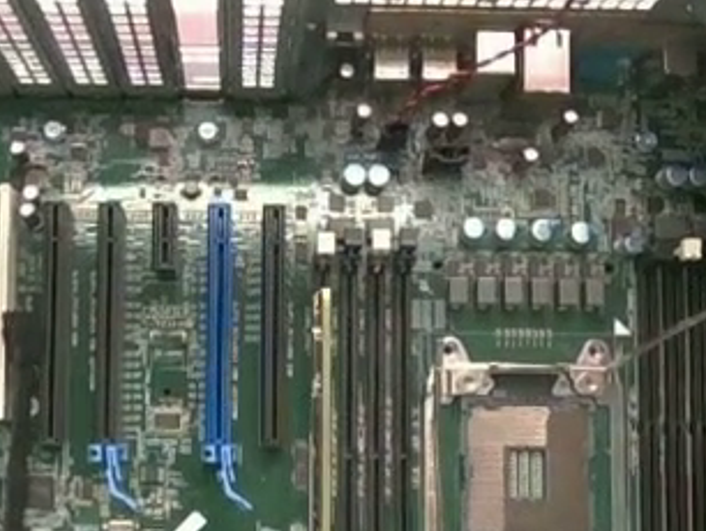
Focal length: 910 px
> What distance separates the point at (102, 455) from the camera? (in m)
0.313 m
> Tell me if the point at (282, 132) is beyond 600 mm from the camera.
Nope
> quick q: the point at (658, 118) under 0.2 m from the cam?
Nope
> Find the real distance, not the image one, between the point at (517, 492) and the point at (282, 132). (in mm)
163 mm
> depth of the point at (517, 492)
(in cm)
34.0 cm
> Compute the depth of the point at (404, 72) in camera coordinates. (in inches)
13.8 in
